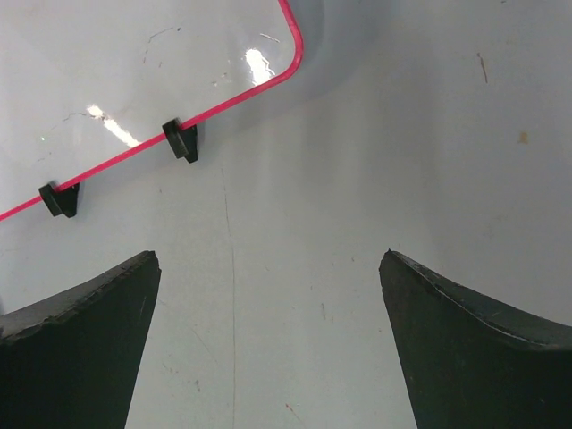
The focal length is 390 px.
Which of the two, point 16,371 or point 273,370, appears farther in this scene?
point 273,370

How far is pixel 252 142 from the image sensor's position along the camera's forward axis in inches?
12.51

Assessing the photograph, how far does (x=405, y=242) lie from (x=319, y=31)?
0.20m

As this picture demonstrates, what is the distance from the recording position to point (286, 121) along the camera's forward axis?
310mm

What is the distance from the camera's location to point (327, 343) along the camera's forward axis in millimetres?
240

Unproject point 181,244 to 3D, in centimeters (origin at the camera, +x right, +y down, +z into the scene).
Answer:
(-8.6, 2.5, 31.2)

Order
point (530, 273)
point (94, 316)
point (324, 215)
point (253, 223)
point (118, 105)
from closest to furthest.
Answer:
1. point (94, 316)
2. point (530, 273)
3. point (324, 215)
4. point (253, 223)
5. point (118, 105)

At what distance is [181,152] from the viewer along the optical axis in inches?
12.69

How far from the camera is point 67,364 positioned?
81 millimetres

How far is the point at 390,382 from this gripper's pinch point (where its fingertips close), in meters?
0.12

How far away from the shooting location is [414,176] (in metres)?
0.25

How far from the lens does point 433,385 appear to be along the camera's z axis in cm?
10.4

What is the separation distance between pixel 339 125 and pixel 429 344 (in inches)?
8.23

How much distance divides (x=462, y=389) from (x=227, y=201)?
242mm

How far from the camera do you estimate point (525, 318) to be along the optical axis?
89mm

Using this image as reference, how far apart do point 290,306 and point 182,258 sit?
0.10 metres

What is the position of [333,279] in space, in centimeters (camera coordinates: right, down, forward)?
(3.1, 4.2, 25.2)

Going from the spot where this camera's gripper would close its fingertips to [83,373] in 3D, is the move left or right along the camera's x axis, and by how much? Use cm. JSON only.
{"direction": "left", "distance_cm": 4.1}

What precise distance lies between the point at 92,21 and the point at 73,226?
0.633ft

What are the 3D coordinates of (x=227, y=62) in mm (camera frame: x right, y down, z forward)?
(-45, -117, 293)

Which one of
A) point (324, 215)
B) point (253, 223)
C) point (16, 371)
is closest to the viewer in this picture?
point (16, 371)

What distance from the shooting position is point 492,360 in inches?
3.03

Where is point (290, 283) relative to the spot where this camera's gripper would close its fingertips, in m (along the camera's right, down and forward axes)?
(0.009, 0.030, 0.114)

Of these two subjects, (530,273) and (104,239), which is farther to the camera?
(104,239)

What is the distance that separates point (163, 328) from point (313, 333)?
0.12 meters

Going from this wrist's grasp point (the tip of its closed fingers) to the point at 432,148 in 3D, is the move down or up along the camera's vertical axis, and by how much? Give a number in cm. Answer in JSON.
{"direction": "up", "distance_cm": 6.1}

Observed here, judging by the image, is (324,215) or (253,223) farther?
(253,223)
